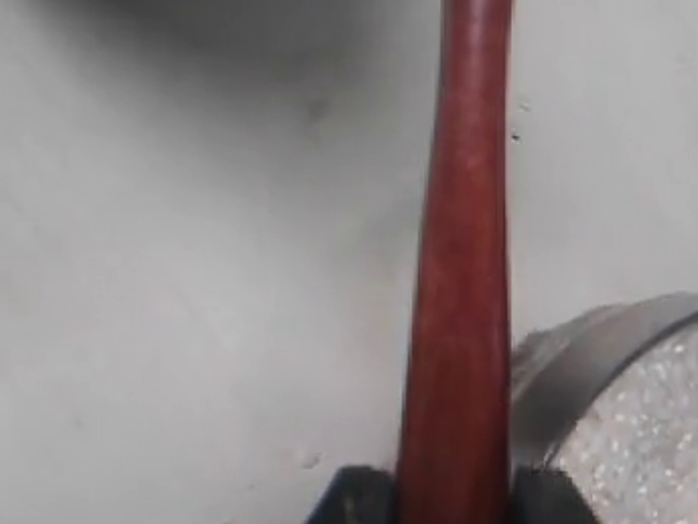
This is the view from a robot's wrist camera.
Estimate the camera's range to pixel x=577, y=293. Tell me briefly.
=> Roughly 249 mm.
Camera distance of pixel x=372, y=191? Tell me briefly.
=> Maybe 212 mm.
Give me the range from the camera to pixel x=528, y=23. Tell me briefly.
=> Its depth is about 230 mm.
